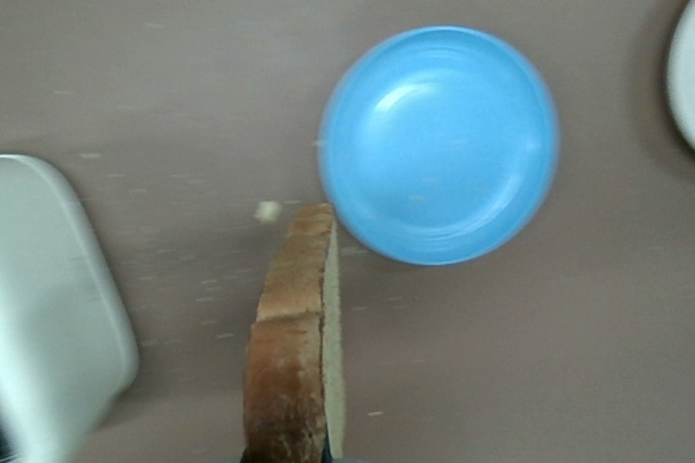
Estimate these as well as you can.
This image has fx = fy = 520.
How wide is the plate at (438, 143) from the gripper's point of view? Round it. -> 21 centimetres
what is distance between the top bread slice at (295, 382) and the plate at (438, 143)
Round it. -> It comes to 37 centimetres.
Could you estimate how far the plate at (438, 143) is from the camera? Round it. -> It's about 45 centimetres away.
